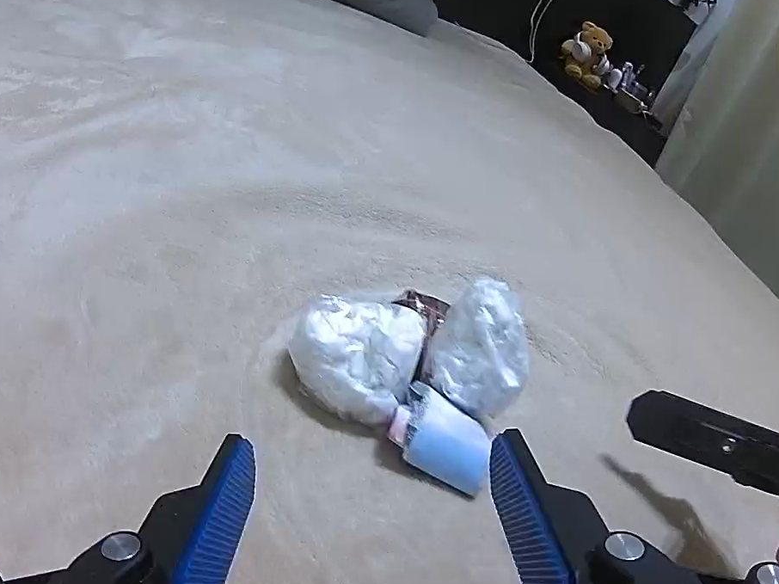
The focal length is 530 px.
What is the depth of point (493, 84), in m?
1.029
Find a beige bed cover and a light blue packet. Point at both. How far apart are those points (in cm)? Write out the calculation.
Beige bed cover: at (30, 224), depth ≈ 22.1 cm
Light blue packet: at (447, 451), depth ≈ 21.4 cm
Gap across the image ≈ 22.5 cm
Depth gap = 22.1 − 21.4 = 0.7 cm
Total distance = √(gap across the image² + depth gap²) = √(22.5² + 0.7²) = 22.5 cm
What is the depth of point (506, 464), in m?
0.108
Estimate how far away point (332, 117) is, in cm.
47.5
